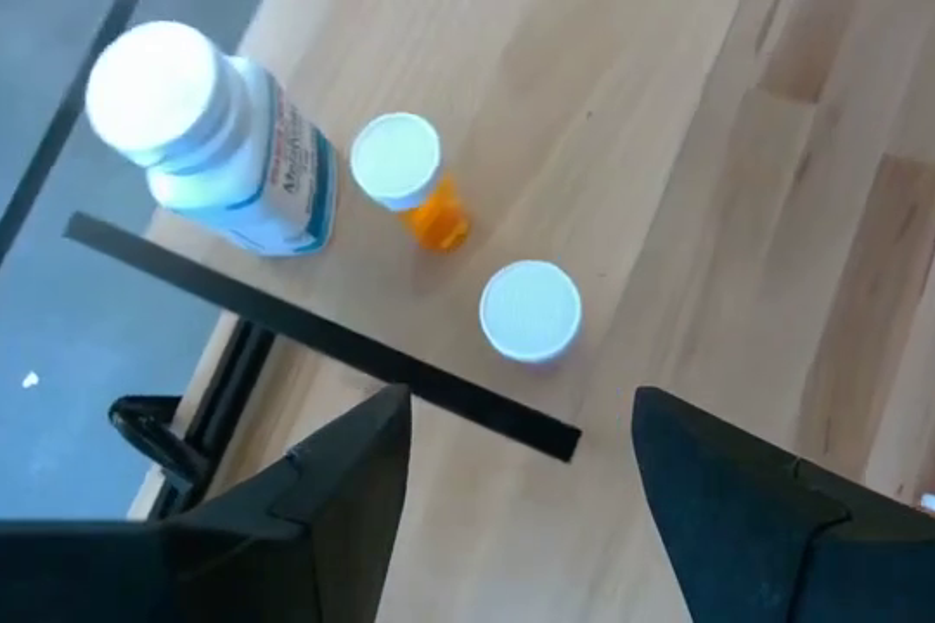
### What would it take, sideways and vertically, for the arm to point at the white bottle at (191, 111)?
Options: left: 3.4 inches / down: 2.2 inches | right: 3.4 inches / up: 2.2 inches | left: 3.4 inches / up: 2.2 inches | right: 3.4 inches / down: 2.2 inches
left: 3.4 inches / up: 2.2 inches

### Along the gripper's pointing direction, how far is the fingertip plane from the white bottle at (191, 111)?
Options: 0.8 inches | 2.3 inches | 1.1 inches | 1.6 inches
2.3 inches

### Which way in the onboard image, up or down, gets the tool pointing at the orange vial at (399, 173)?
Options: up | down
up

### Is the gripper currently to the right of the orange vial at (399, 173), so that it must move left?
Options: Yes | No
Yes

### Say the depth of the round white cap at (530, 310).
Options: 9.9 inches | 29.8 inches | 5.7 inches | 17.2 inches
5.7 inches

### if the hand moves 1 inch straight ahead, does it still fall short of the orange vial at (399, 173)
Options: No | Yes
Yes

